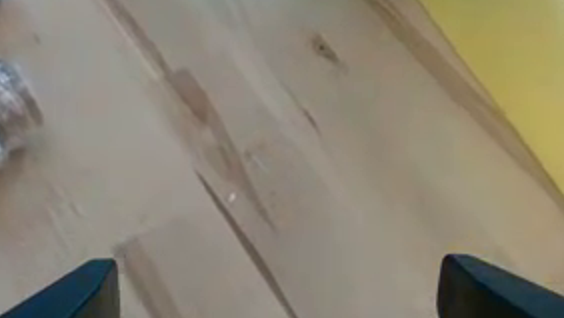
How far from the camera would you say pixel 471,299 is? Measure in inches.
Answer: 4.2 inches
Which one is less deep in the scene, pixel 7,293 or pixel 361,175?
Answer: pixel 7,293
nearer the camera? pixel 147,303 or pixel 541,125
Answer: pixel 147,303
What's the camera's distance to pixel 227,233? Measure in inches.
Answer: 9.8 inches
Depth estimate for pixel 235,207, please. Measure in inches.
Answer: 10.0 inches
Checking: how far is pixel 147,303 from pixel 541,125? Measure in inches.
Answer: 6.9 inches
